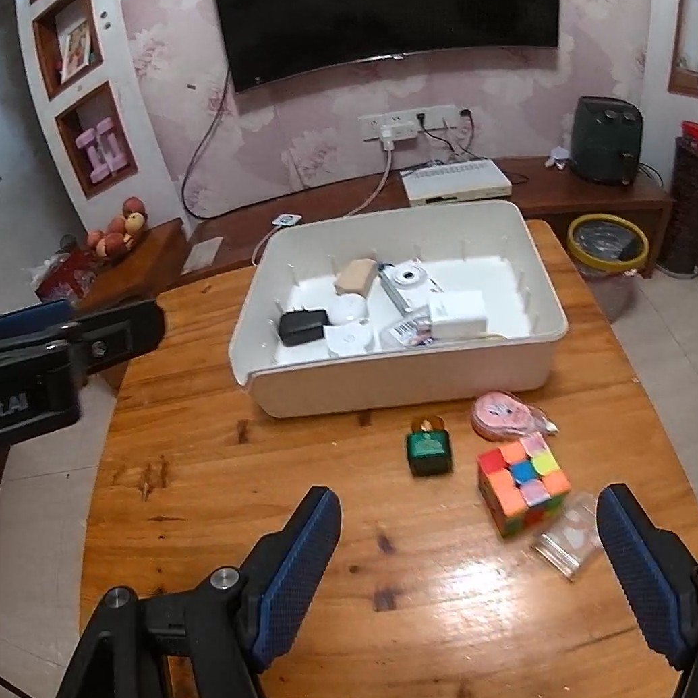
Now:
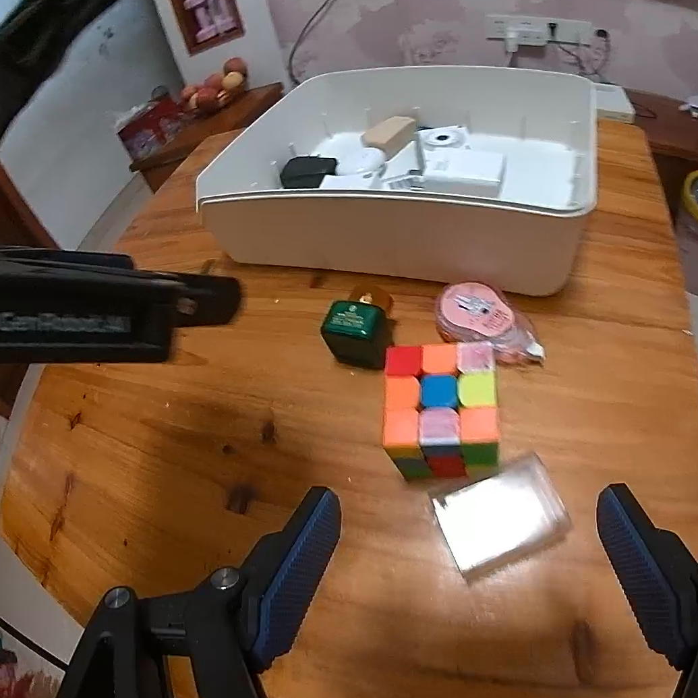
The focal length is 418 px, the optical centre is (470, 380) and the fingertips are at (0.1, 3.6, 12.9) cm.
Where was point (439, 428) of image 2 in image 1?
[535, 493]
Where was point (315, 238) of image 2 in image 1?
[363, 389]
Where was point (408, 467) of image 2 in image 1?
[510, 527]
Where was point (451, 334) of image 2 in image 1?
[493, 433]
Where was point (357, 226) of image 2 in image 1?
[403, 375]
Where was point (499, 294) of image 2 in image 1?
[512, 396]
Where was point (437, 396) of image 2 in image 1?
[524, 475]
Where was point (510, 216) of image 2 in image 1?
[516, 348]
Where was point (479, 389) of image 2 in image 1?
[546, 462]
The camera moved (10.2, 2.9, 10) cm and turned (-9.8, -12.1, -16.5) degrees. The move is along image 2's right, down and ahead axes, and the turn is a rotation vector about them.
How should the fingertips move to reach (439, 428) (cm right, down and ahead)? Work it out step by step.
Match in image 1: (535, 493)
Lens distortion: small
Corrected for the turn = (535, 493) rotated by (9.8, 12.1, 16.5) degrees = (599, 450)
Shift in x = 599 - 439 = 160 px
Pixels from centre = 599 - 470 = 129 px
Depth = (focal length * move right - pixels from centre * move ahead) / shift = (418 * 10.2 - 129 * 10) / 160 = (4263.6 - 1290) / 160 = 2973.6 / 160 = 18.6 cm
Right of the camera = (x - centre x) * depth / focal length = (439 - 470) * 18.6 / 418 = -1.4 cm
Down from the camera = (y - centre y) * depth / focal length = (428 - 380) * 18.6 / 418 = 2.1 cm
Offset = (right, down, depth) - fingertips = (-1.4, 2.1, 18.6) - (0.1, 3.6, 12.9) = (-1.5, -1.5, 5.7) cm
Between the fingers? no
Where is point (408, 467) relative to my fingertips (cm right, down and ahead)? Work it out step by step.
Match in image 1: (510, 527)
Lens distortion: small
Corrected for the turn = (510, 527) rotated by (9.8, 12.1, 16.5) degrees = (564, 472)
Shift in x = 564 - 408 = 156 px
Pixels from centre = 564 - 470 = 94 px
Depth = (focal length * move right - pixels from centre * move ahead) / shift = (418 * 10.2 - 94 * 10) / 156 = (4263.6 - 940) / 156 = 3323.6 / 156 = 21.3 cm
Right of the camera = (x - centre x) * depth / focal length = (408 - 470) * 21.3 / 418 = -3.2 cm
Down from the camera = (y - centre y) * depth / focal length = (467 - 380) * 21.3 / 418 = 4.4 cm
Offset = (right, down, depth) - fingertips = (-3.2, 4.4, 21.3) - (0.1, 3.6, 12.9) = (-3.3, 0.8, 8.4) cm
Between the fingers? no
